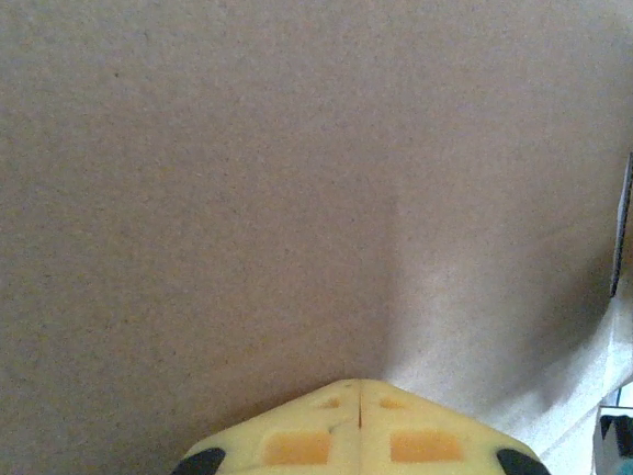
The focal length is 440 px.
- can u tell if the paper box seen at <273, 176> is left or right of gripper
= left
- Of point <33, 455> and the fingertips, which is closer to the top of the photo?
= the fingertips
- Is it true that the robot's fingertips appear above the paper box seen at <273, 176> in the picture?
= no
